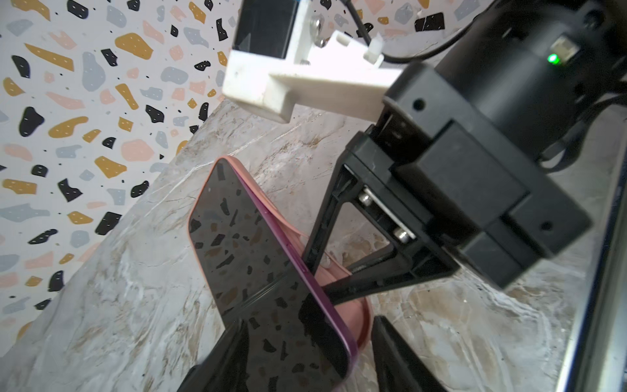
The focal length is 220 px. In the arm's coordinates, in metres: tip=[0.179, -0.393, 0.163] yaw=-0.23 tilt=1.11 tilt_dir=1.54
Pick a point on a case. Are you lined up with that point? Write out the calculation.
Case: pixel (353, 315)
Spot straight below the gripper: (319, 338)
Gap right in the image ≈ 0.014 m
Gap up in the image ≈ 0.010 m
Image right, in the arm's axes = (cos(yaw), sin(yaw)) = (cos(-0.23), sin(-0.23)) = (0.974, -0.228)
Image up, in the arm's axes = (-sin(yaw), cos(yaw)) = (0.228, 0.974)
Move = gap right * image right + gap up * image up = 0.014 * (0.974, -0.228) + 0.010 * (0.228, 0.974) = (0.016, 0.007) m
New position = tip + move = (0.179, -0.393) + (0.016, 0.007) = (0.195, -0.386) m
Length of the move = sqrt(0.016^2 + 0.007^2) = 0.017 m
Lined up (within 0.02 m)? 0.017 < 0.02, so yes
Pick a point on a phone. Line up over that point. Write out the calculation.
Phone: pixel (244, 258)
Spot straight below the gripper: (319, 338)
Gap right in the image ≈ -0.046 m
Gap up in the image ≈ 0.043 m
Image right, in the arm's axes = (cos(yaw), sin(yaw)) = (cos(-0.23), sin(-0.23)) = (0.974, -0.228)
Image up, in the arm's axes = (-sin(yaw), cos(yaw)) = (0.228, 0.974)
Move = gap right * image right + gap up * image up = -0.046 * (0.974, -0.228) + 0.043 * (0.228, 0.974) = (-0.035, 0.052) m
New position = tip + move = (0.179, -0.393) + (-0.035, 0.052) = (0.144, -0.341) m
Length of the move = sqrt((-0.035)^2 + 0.052^2) = 0.063 m
Lined up already (within 0.02 m)? 0.063 >= 0.02, so no
